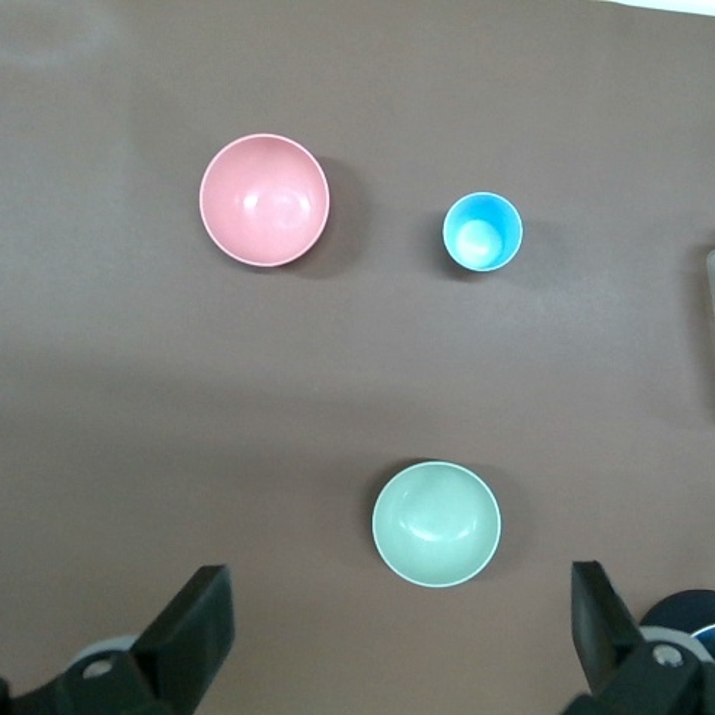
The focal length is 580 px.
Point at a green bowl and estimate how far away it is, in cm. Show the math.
Position in the image: (435, 517)
Edge pixels: (373, 524), (499, 524)
Size in pixels = 499 − 373 = 126 px
Physical size ≈ 13.8 cm
Depth = focal length × physical size ÷ size in pixels = 580 × 13.8 ÷ 126 = 63.5 cm
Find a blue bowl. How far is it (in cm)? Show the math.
Position in the image: (483, 222)
Edge pixels: (444, 231), (522, 231)
Size in pixels = 522 − 444 = 78 px
Physical size ≈ 8.2 cm
Depth = focal length × physical size ÷ size in pixels = 580 × 8.2 ÷ 78 = 61.0 cm
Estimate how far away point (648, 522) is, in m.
0.655
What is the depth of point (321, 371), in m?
0.651
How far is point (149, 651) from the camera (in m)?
0.113
